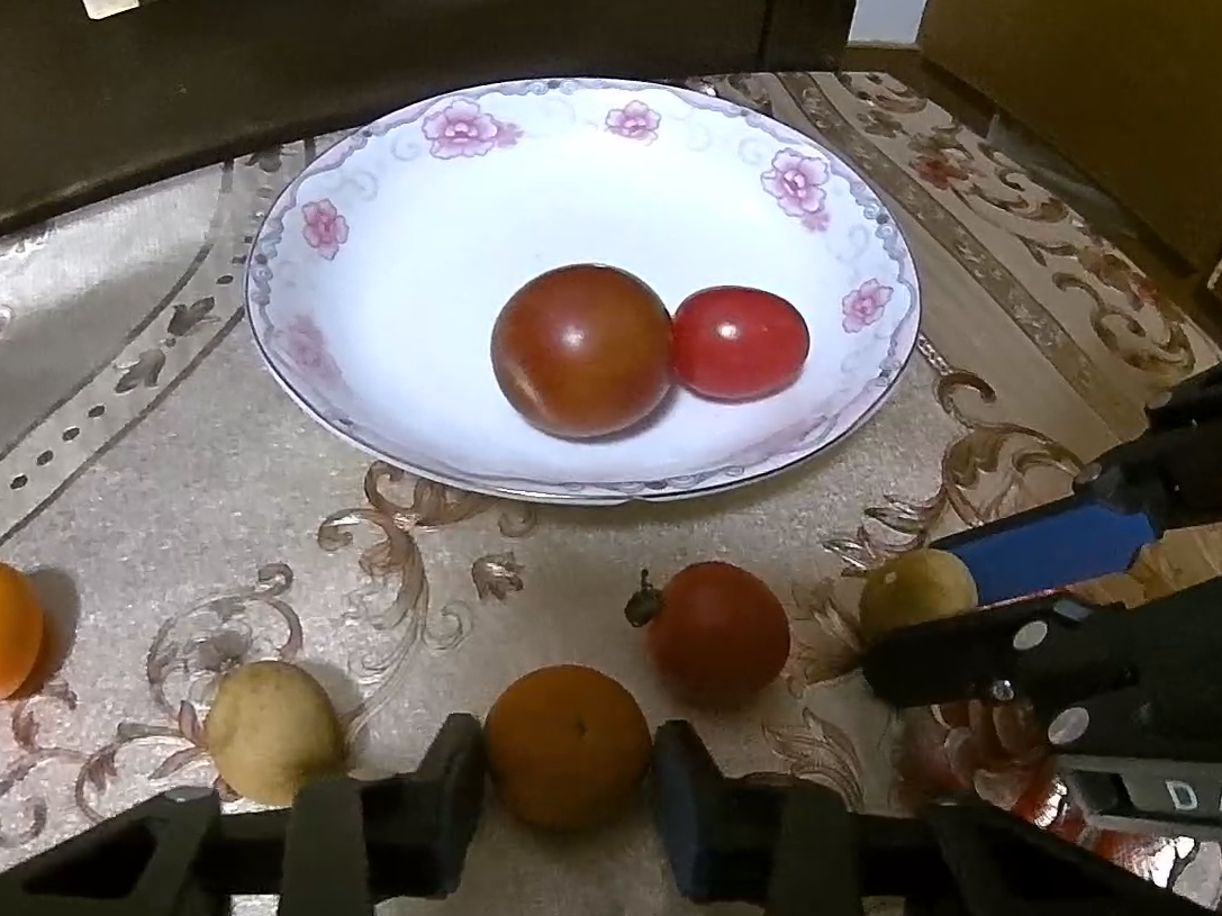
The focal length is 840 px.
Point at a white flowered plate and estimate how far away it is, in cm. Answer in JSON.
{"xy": [389, 257], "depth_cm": 23.8}
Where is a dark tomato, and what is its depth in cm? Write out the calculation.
Pixel: (582, 343)
Edges: (491, 351), (670, 351)
Size in pixels = 670 - 491 = 179 px
Actual size: about 4.0 cm
Depth = focal length * actual size / size in pixels = 840 * 4.0 / 179 = 18.8 cm
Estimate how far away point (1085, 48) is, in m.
0.57
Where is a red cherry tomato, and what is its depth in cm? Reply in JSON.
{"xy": [739, 343], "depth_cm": 19.4}
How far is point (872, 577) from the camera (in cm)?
17.3
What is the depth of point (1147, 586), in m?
0.19
